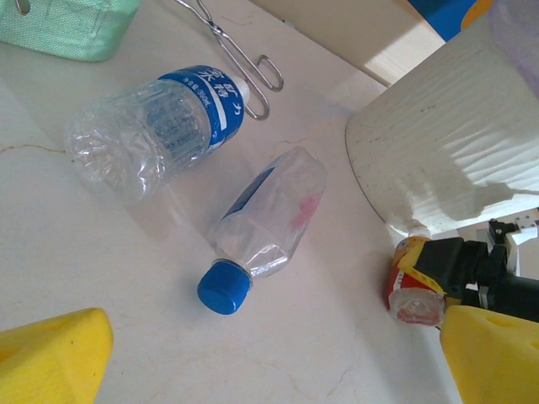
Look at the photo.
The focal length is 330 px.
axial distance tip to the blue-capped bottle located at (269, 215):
14 cm
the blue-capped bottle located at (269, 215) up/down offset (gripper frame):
down: 4 cm
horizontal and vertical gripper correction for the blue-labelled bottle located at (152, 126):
left: 7 cm; up: 3 cm
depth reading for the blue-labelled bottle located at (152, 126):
19 cm
